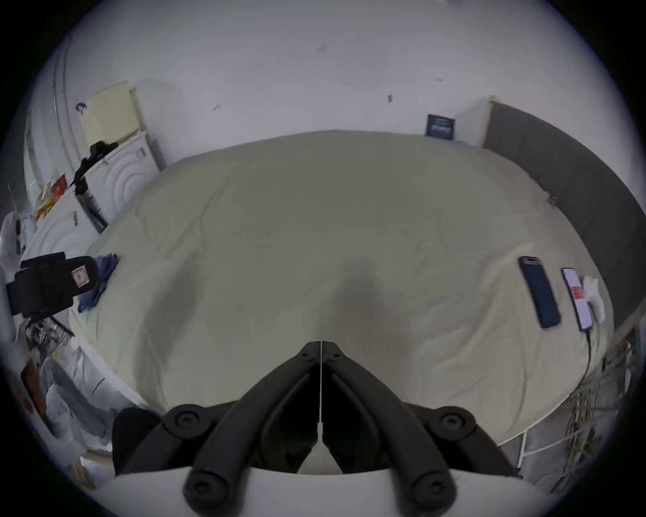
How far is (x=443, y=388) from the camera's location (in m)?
0.157

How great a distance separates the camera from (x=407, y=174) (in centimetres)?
44.8

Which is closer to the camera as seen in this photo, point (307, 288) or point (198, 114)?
point (307, 288)

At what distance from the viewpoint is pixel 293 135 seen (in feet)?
2.956

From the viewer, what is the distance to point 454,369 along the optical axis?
0.168 metres

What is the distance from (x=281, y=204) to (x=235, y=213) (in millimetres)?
106

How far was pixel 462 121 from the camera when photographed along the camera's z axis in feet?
2.339

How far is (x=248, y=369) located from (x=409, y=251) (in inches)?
11.11

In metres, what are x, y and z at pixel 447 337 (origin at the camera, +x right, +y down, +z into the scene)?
(0.156, 0.099, 0.194)

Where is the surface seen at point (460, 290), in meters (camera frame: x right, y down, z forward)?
(0.200, 0.046, 0.231)

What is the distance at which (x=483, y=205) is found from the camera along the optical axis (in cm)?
34.4

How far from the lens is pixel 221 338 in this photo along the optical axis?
0.218 metres

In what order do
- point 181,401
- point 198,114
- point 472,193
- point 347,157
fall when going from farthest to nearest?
point 198,114, point 347,157, point 472,193, point 181,401

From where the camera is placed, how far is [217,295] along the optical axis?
10.20 inches

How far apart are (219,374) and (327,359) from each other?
19.3cm

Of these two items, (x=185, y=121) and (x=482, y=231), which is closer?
(x=482, y=231)

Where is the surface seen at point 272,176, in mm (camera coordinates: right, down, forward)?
(-141, -230, 492)

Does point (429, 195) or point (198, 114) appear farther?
point (198, 114)

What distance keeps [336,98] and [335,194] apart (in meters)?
0.788

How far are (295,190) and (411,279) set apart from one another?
1.034ft

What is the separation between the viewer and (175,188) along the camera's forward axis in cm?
58.8

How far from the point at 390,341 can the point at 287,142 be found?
902 millimetres

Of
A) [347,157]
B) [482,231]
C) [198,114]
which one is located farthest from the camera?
[198,114]
